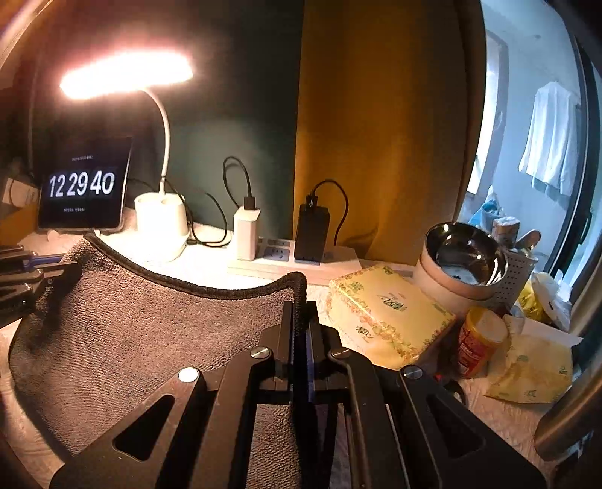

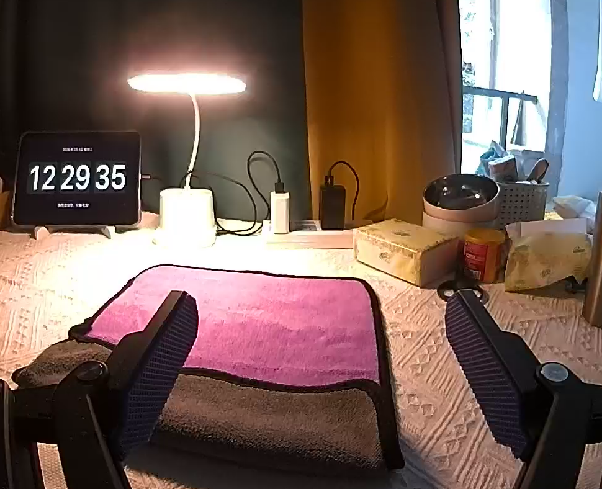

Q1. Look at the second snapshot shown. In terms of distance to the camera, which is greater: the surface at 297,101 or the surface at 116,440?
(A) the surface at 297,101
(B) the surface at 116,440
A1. (A) the surface at 297,101

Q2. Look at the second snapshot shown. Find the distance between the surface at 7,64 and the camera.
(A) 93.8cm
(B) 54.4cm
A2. (B) 54.4cm

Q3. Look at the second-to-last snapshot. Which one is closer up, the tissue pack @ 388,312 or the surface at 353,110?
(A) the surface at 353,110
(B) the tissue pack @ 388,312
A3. (B) the tissue pack @ 388,312

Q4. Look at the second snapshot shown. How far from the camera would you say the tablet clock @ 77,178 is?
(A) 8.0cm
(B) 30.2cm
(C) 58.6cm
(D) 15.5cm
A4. (C) 58.6cm

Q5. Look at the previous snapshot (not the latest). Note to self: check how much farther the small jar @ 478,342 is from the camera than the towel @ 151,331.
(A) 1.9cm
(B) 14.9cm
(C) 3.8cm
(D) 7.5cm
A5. (C) 3.8cm

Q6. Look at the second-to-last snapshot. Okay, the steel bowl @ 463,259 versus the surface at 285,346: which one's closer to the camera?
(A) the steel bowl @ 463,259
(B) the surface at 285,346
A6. (B) the surface at 285,346

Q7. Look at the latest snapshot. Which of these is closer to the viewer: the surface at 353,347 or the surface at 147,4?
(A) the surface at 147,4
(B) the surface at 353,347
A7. (B) the surface at 353,347

